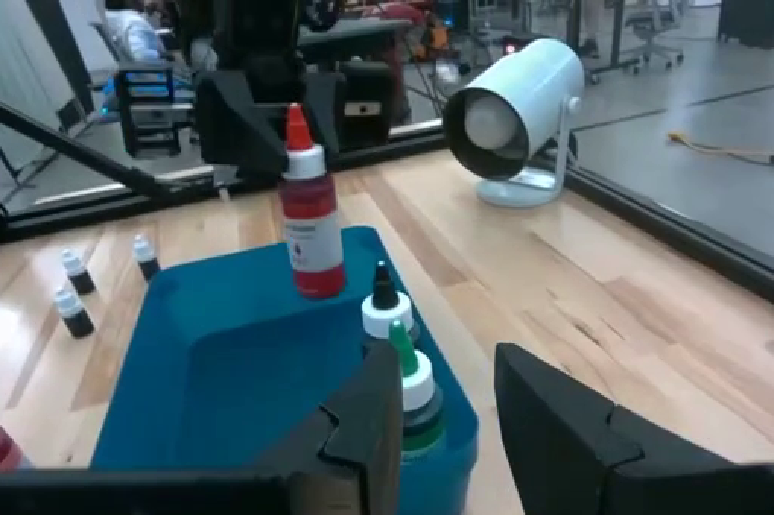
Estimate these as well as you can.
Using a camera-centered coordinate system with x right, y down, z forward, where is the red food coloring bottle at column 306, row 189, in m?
(-0.056, -0.051, 0.288)
